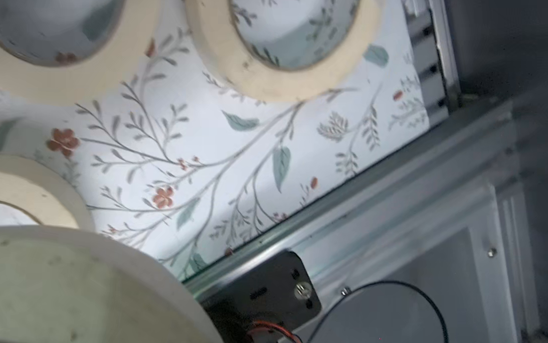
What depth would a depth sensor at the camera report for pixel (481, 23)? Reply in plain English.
Roughly 332 millimeters.
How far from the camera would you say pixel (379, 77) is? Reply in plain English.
Approximately 283 millimeters.
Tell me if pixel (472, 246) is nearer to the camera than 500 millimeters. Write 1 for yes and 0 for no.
1
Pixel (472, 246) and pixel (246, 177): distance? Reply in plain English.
Looks like 248 millimeters.
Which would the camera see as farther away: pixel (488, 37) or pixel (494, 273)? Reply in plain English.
Looks like pixel (494, 273).
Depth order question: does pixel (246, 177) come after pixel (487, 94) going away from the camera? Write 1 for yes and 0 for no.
0
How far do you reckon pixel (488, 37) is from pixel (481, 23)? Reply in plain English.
Close to 12 millimeters.
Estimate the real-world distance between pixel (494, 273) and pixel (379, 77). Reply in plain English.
About 248 millimeters apart.
